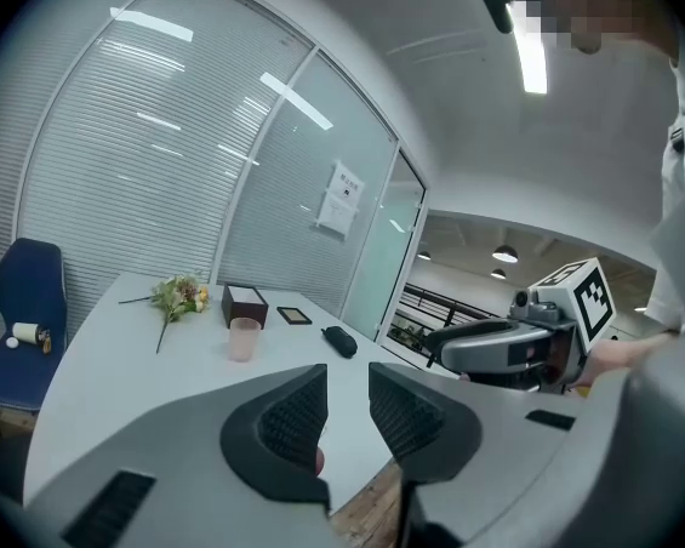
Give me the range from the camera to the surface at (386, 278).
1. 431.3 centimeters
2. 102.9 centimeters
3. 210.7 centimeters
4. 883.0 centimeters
3

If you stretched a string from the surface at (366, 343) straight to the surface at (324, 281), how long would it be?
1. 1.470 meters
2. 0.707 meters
2

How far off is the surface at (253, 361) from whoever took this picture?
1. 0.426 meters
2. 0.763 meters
1

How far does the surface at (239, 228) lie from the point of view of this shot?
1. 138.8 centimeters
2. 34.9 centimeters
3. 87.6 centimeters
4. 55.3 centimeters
3

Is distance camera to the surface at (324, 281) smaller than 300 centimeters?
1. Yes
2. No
1

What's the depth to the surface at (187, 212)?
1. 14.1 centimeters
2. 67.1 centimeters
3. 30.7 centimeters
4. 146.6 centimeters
2

